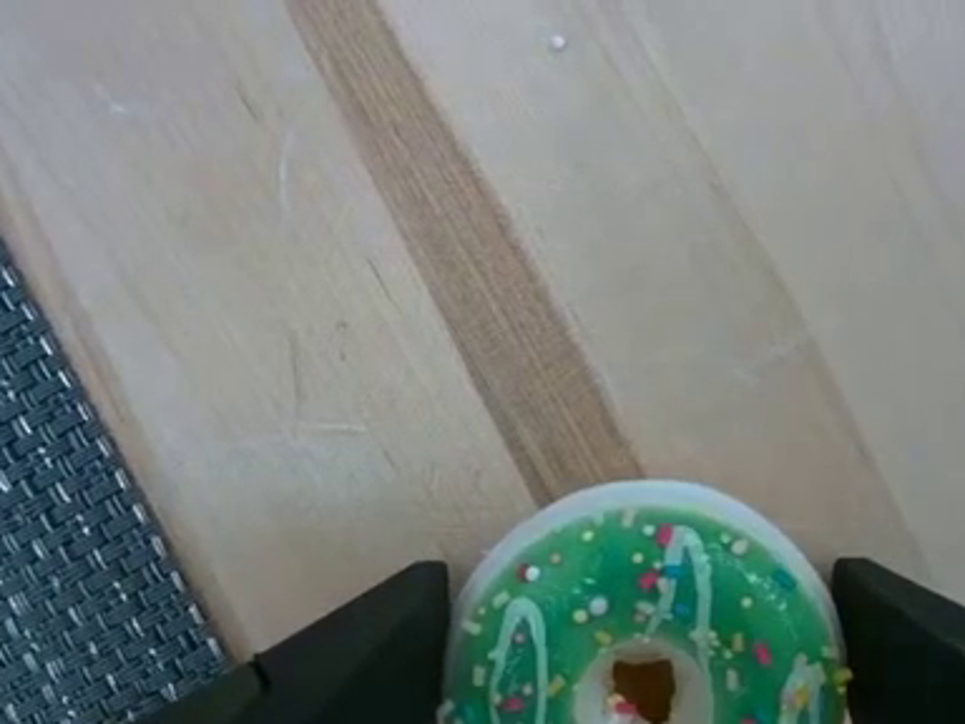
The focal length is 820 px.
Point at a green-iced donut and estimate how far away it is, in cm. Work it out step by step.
Position in the image: (647, 576)
Edges: (446, 690), (838, 690)
Size in the image = 838 − 446 = 392 px
True size ≈ 4.3 cm
Depth = focal length × true size ÷ size in the image = 820 × 4.3 ÷ 392 = 9.0 cm
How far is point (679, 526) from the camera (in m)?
0.09
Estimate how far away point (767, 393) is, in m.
0.10
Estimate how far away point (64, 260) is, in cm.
10.5
